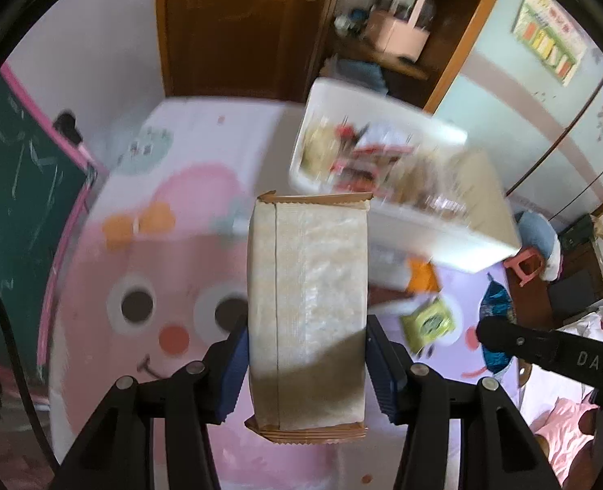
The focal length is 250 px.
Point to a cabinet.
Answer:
(245, 36)

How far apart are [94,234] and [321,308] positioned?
32.3 cm

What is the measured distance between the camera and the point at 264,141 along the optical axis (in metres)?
0.37

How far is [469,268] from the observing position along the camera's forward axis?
0.993 ft

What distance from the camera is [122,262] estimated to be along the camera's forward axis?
242 mm

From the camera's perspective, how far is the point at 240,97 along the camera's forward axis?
127.3cm

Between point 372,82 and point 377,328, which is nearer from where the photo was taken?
point 377,328

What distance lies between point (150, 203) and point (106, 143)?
945 millimetres

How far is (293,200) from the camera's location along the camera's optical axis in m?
0.11

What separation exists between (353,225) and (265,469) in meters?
0.24

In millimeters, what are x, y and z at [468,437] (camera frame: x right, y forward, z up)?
(55, 49, -62)

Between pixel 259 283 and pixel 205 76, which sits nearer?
pixel 259 283

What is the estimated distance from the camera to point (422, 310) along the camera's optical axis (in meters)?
0.26

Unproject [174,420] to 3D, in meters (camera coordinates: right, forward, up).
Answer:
(-0.035, 0.049, -0.047)

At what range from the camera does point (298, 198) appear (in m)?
0.11

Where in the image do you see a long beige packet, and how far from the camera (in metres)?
(308, 304), 0.105 metres

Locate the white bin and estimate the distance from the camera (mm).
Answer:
(448, 231), 234 mm

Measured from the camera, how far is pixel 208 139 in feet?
1.16

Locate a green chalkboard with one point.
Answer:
(22, 194)

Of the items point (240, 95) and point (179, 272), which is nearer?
point (179, 272)

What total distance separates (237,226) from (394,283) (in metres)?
0.19
